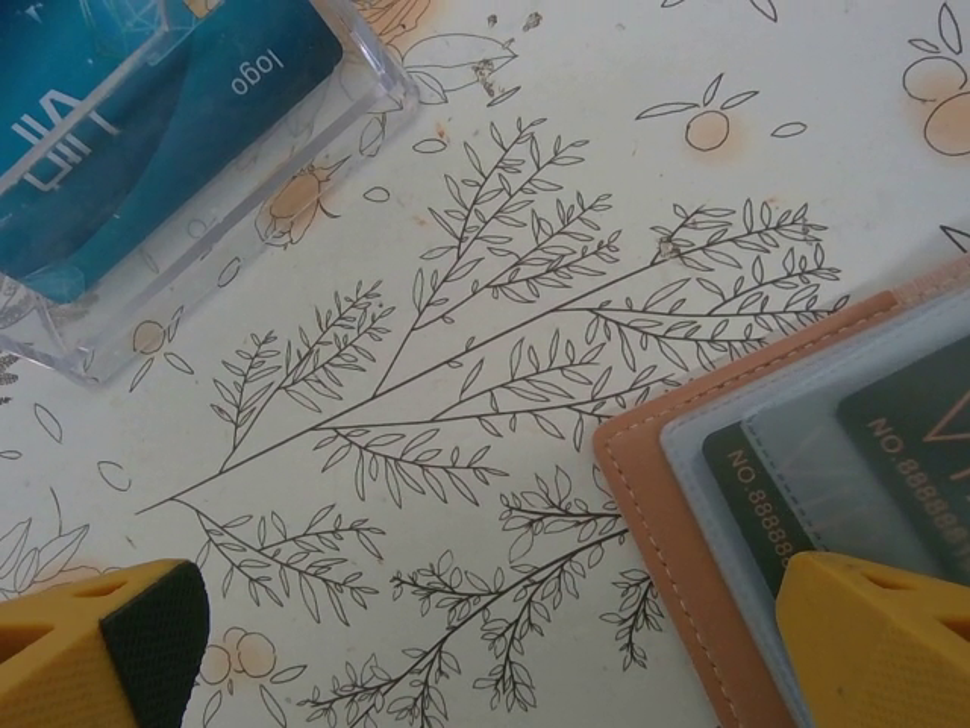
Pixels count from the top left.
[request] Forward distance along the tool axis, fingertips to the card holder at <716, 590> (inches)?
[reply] 0.3 inches
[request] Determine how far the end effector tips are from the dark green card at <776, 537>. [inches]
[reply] 1.8 inches
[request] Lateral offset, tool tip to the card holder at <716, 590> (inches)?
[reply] 1.5 inches right
